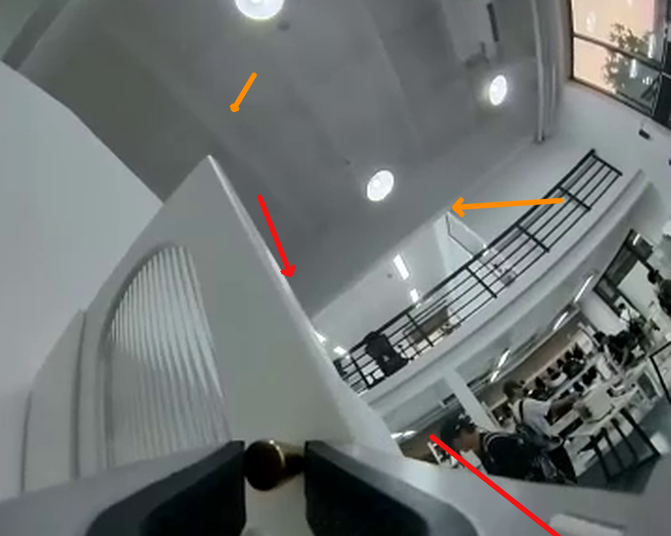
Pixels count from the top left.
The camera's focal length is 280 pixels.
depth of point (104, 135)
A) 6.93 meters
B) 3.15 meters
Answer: B) 3.15 meters
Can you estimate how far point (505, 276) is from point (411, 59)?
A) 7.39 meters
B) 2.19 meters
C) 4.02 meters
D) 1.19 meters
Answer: C) 4.02 meters
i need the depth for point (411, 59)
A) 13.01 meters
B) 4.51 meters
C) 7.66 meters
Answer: B) 4.51 meters
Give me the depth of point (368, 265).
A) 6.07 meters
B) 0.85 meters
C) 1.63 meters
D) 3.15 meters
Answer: A) 6.07 meters
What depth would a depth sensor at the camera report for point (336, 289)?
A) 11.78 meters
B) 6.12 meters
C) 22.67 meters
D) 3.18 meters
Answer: B) 6.12 meters
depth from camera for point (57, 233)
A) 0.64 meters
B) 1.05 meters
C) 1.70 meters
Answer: A) 0.64 meters
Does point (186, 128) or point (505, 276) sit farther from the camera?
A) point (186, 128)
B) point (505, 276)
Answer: B) point (505, 276)
